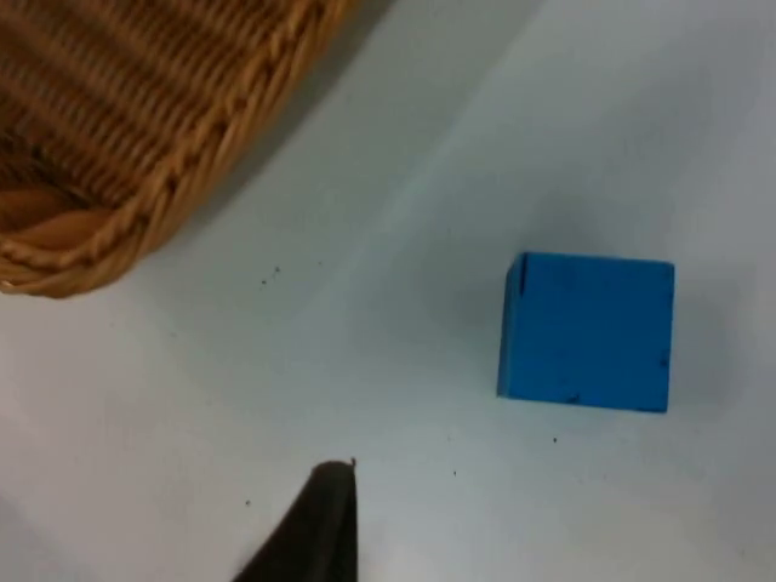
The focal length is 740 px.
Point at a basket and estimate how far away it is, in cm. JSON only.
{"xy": [133, 100], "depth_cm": 29.5}
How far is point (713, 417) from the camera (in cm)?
28.0
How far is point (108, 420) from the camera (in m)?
0.294
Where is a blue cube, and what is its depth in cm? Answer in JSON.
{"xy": [586, 332], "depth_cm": 23.8}
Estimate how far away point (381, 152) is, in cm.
29.9
